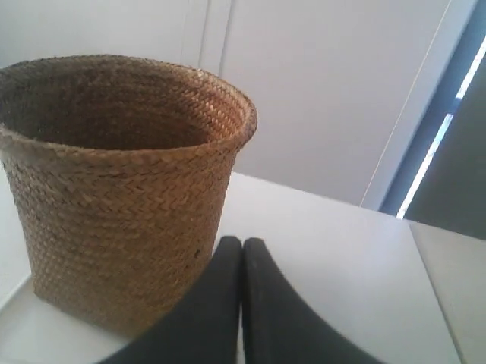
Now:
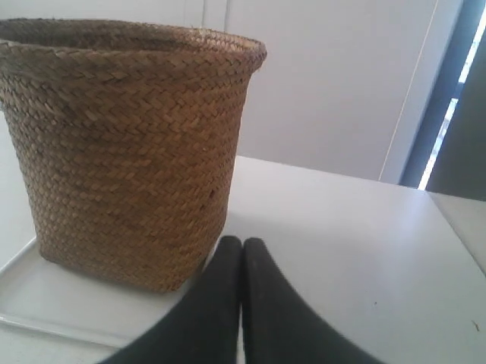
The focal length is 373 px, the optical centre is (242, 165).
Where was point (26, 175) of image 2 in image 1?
[25, 229]
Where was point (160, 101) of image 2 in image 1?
[152, 187]
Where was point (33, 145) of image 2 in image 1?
[32, 210]
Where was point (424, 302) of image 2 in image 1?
[388, 352]
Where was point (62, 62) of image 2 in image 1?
[62, 161]
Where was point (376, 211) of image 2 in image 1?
[355, 244]
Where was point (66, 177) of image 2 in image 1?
[62, 242]
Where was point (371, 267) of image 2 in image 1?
[344, 310]
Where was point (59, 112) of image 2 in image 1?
[58, 192]
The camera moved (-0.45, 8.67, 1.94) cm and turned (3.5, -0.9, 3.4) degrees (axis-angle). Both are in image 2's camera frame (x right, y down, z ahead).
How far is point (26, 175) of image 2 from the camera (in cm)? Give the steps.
Match in image 1: (25, 229)
Lens distortion: small
Without the rotation = (25, 229) rotated by (-3.5, 0.9, -3.4) degrees = (35, 265)
Parallax in y = 265 - 175 = 90 px
Pixels from centre = 265 - 165 = 100 px
Depth = (focal length × move down - pixels from centre × move ahead) / parallax = (373 × 8.67 - 100 × 1.94) / 90 = (3233.91 - 194) / 90 = 3039.91 / 90 = 33.8 cm
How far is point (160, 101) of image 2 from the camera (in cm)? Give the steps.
Match in image 1: (152, 187)
Lens distortion: small
Without the rotation = (152, 187) rotated by (-3.5, 0.9, -3.4) degrees = (160, 215)
Parallax in y = 215 - 101 = 114 px
Pixels from centre = 215 - 165 = 50 px
Depth = (focal length × move down - pixels from centre × move ahead) / parallax = (373 × 8.67 - 50 × 1.94) / 114 = (3233.91 - 97) / 114 = 3136.91 / 114 = 27.5 cm
